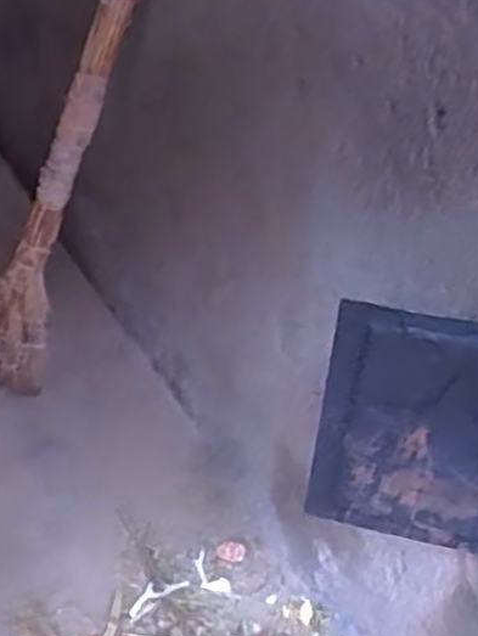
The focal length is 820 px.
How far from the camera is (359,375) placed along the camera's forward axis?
0.632 meters

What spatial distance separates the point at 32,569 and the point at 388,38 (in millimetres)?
772

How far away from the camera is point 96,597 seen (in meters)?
1.024

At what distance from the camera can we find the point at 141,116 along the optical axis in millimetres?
1181

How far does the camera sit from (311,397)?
945 millimetres

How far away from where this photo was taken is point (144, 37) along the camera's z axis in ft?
3.652

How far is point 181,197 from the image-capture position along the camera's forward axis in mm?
1146

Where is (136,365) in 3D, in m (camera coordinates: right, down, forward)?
(-0.169, 0.078, 1.334)

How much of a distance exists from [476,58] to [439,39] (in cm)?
4.9

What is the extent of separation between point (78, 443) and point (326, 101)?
2.220 feet

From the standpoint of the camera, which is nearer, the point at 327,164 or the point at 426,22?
the point at 426,22

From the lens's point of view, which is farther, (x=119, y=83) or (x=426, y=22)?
(x=119, y=83)

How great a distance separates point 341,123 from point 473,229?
189mm

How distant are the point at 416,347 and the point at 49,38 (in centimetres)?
107.8

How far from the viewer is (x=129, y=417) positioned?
128.4 cm

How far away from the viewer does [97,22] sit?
1.019m

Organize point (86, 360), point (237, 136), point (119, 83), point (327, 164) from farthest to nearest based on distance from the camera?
point (86, 360)
point (119, 83)
point (237, 136)
point (327, 164)

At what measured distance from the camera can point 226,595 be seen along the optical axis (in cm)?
105.2

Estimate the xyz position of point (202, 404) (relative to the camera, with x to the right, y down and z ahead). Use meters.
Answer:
(-0.056, 0.131, 1.230)

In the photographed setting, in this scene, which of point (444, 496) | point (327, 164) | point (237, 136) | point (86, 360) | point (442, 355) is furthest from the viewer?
point (86, 360)

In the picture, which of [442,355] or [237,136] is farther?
[237,136]

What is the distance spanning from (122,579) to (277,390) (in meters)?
0.322

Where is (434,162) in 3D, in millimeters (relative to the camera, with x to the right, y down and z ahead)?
(165, -131, 706)
